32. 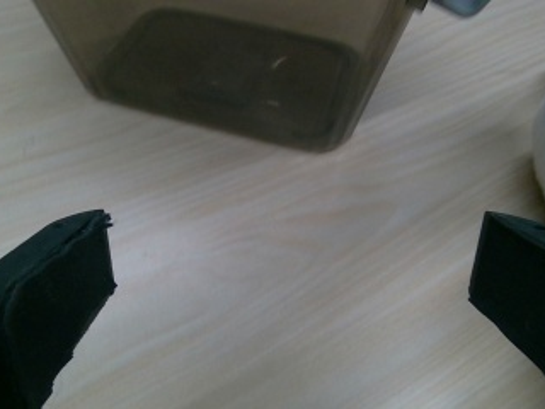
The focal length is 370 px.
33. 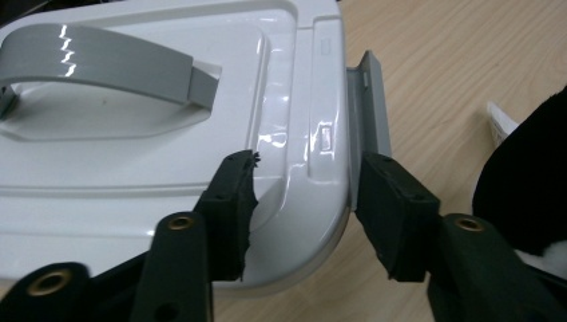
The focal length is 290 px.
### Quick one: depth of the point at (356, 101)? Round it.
13 centimetres.

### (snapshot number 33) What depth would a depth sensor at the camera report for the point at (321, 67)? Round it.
14 centimetres.

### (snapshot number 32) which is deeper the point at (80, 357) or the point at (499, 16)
The point at (499, 16).

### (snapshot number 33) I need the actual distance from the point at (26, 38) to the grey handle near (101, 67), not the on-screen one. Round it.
3 centimetres.

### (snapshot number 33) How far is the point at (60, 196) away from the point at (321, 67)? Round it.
14 centimetres.

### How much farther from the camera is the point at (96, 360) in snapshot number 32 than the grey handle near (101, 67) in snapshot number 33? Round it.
6 centimetres.

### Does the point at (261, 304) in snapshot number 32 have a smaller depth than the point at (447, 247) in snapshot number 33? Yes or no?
No.

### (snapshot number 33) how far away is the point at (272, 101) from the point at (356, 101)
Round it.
4 centimetres.

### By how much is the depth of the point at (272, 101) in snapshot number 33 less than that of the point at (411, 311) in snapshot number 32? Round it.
4 centimetres.

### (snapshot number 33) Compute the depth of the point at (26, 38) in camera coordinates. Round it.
12 centimetres.

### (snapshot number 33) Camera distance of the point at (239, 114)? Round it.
15 centimetres.

